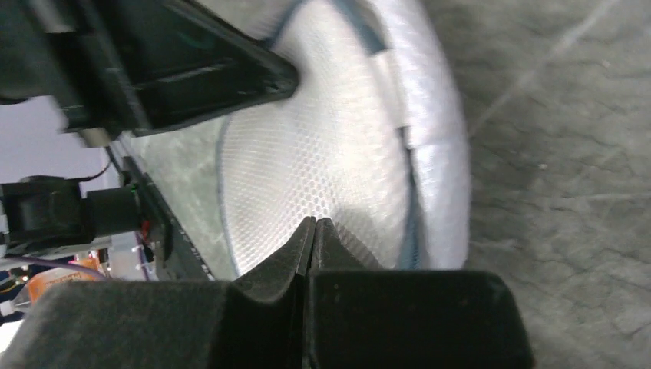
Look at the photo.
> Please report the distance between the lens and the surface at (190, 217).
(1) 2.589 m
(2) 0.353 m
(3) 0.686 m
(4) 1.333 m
2
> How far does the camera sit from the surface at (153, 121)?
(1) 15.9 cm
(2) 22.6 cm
1
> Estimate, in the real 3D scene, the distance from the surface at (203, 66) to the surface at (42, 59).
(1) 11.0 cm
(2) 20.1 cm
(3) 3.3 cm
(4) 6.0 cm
4
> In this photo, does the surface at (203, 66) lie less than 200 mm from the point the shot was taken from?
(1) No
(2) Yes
2
